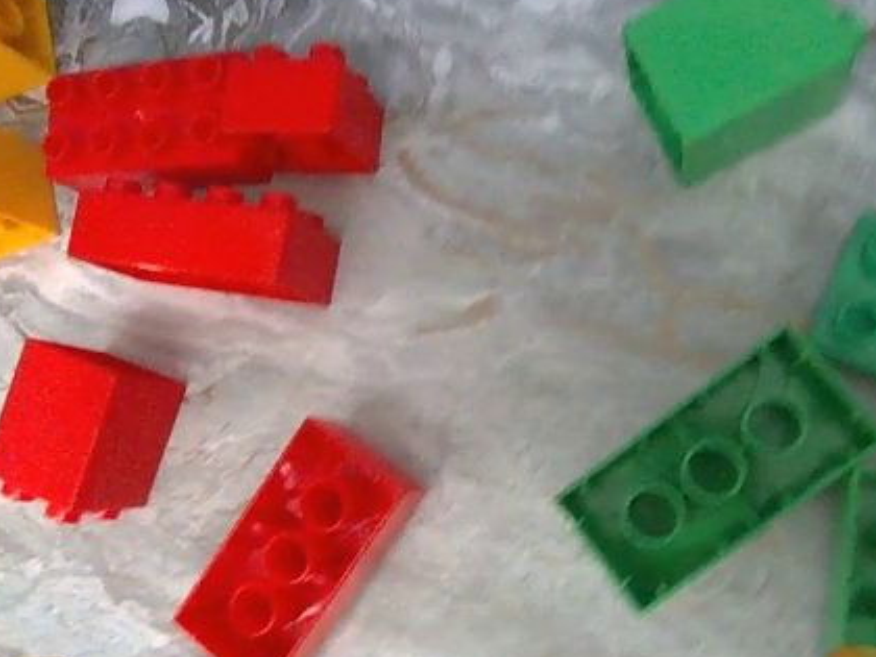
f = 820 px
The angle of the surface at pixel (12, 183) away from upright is 1°.
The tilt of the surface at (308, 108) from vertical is 89°.
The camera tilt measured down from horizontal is 71°.
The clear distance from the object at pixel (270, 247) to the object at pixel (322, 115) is 12 mm.
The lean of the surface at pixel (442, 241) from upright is 90°.
